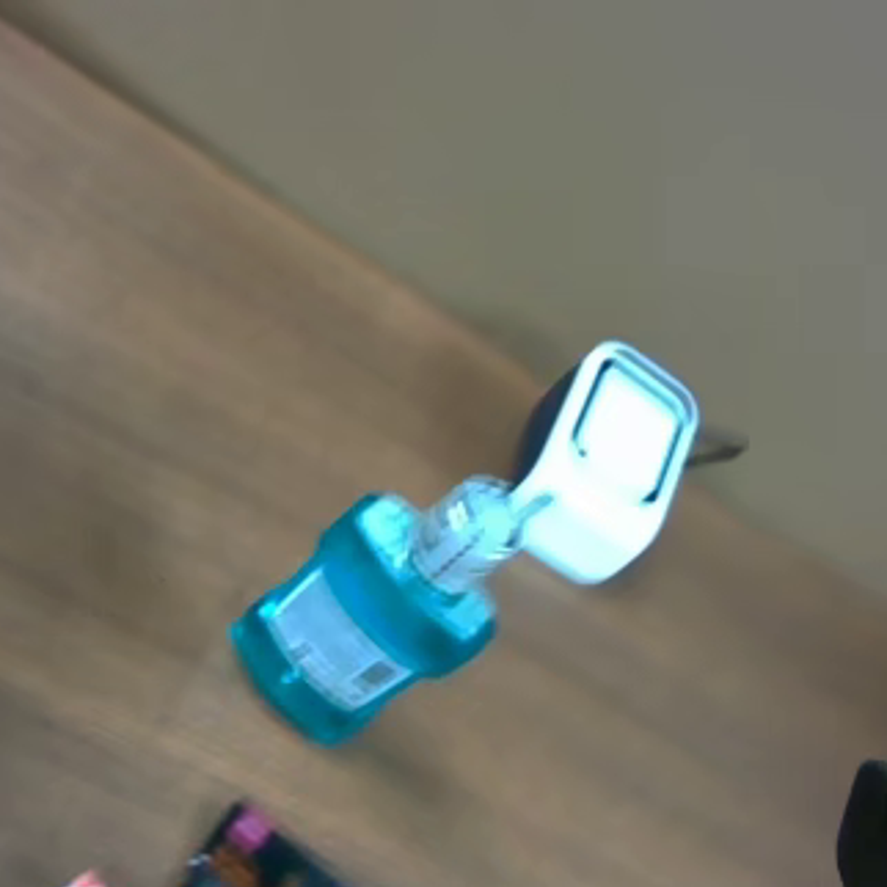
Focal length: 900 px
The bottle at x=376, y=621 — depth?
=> 35.5 cm
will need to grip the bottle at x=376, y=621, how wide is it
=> 7.6 cm
